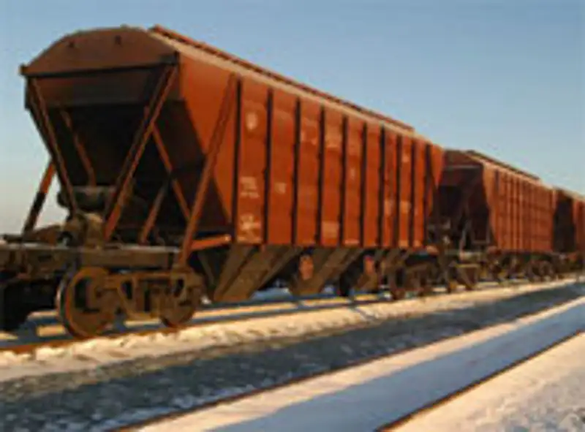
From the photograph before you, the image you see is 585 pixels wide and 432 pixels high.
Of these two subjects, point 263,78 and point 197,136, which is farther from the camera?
point 263,78

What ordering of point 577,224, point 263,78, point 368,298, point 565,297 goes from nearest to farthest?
point 263,78
point 368,298
point 565,297
point 577,224

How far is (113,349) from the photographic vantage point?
8625mm

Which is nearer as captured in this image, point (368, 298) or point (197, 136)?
point (197, 136)

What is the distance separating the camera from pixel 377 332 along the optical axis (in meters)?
11.5

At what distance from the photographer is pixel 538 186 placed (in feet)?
93.4

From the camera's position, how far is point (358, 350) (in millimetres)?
9570

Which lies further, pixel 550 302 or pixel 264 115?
pixel 550 302

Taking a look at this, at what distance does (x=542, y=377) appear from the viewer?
7660 millimetres

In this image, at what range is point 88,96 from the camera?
34.6ft

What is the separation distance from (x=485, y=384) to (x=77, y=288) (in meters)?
5.44

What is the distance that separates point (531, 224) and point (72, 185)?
68.0 feet

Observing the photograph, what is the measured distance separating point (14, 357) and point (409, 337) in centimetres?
626

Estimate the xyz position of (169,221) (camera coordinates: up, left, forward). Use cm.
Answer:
(-9, 215, 1141)

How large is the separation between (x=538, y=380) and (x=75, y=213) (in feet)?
22.5

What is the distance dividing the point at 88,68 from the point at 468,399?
305 inches

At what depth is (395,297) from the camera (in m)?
17.1

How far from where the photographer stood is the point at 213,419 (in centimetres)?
544

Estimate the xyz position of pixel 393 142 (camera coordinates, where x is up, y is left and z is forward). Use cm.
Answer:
(176, -242, 1573)

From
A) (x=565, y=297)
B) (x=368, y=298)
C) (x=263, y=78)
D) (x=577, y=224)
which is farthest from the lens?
(x=577, y=224)

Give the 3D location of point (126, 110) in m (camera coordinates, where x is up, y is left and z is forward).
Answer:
(1.71, 2.69, 10.59)

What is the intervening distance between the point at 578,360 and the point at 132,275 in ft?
20.9

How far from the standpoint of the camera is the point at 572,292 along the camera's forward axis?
966 inches
